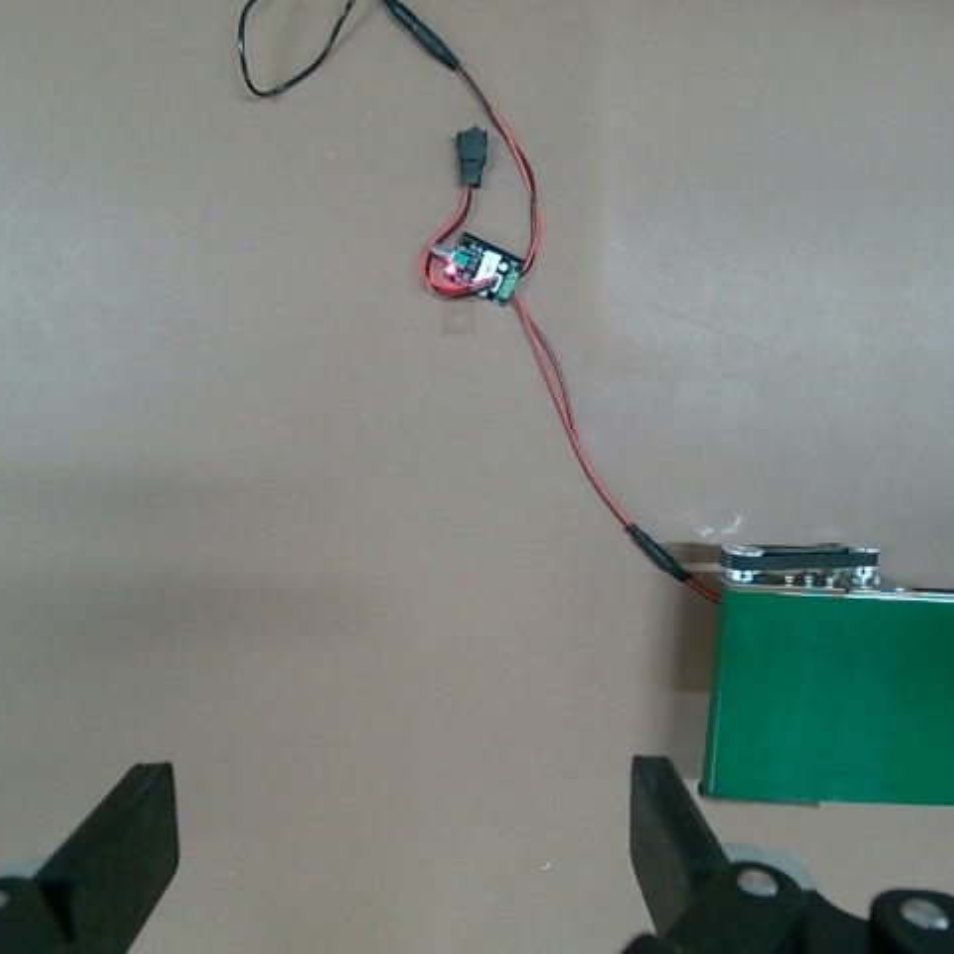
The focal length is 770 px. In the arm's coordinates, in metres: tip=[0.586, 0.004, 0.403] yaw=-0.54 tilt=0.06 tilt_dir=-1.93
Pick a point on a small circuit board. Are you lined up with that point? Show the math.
Small circuit board: pixel (476, 259)
Where the gripper would land: (438, 490)
Error right in the image ≈ 0.030 m
Error up in the image ≈ 0.164 m
Image right, in the arm's axes = (cos(yaw), sin(yaw)) = (cos(-0.54), sin(-0.54)) = (0.858, -0.514)
Image up, in the arm's axes = (-sin(yaw), cos(yaw)) = (0.514, 0.858)
Move = error right · image right + error up · image up = 0.030 · (0.858, -0.514) + 0.164 · (0.514, 0.858) = (0.110, 0.125) m
Target = tip + move = (0.586, 0.004) + (0.110, 0.125) = (0.696, 0.129) m
Length of the move = √(0.110² + 0.125²) = 0.167 m
Lined up (within 0.02 m)? 0.167 ≥ 0.02, so no
